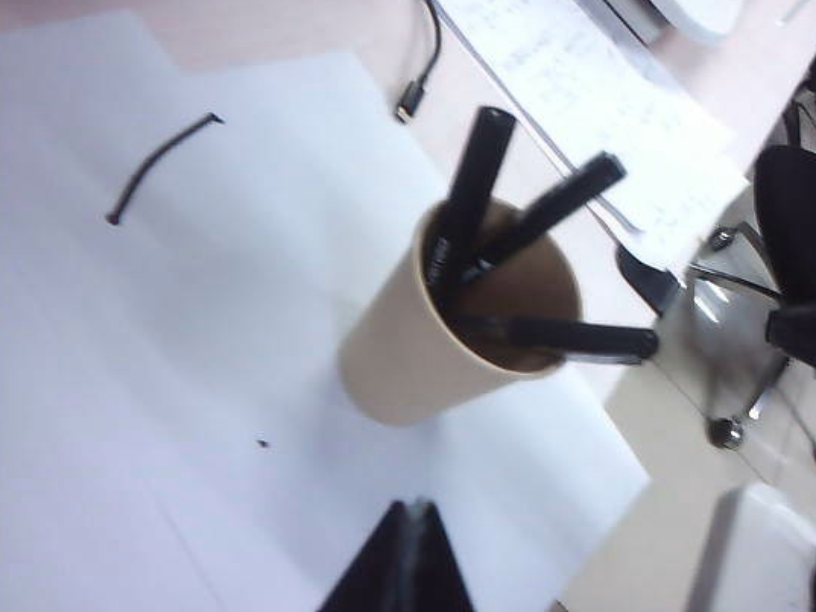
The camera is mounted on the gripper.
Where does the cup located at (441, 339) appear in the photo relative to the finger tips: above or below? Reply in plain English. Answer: In the photo, the cup located at (441, 339) is above the finger tips.
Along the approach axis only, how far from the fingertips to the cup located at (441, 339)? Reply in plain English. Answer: The remaining forward travel before the fingers are even with the cup located at (441, 339) is 4.9 inches.
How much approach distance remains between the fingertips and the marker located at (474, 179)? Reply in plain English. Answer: The along-axis distance from the fingertips to the marker located at (474, 179) works out to 6.2 inches.
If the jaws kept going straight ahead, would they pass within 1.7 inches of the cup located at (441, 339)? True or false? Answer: False
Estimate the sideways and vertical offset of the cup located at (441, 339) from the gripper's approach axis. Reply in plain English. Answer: The in-plane displacement from the gripper axis to the cup located at (441, 339) amounts to 0.3 inches to the left and 2.4 inches down.
